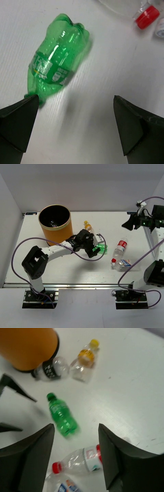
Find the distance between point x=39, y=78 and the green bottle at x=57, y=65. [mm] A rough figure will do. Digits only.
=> 31
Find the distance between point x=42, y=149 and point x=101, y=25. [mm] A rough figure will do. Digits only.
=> 246
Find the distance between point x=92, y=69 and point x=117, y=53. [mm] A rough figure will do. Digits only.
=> 50
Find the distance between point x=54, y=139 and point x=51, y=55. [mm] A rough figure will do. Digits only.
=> 151
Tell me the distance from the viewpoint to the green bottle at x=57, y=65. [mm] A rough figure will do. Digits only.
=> 187
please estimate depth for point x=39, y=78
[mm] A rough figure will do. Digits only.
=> 188
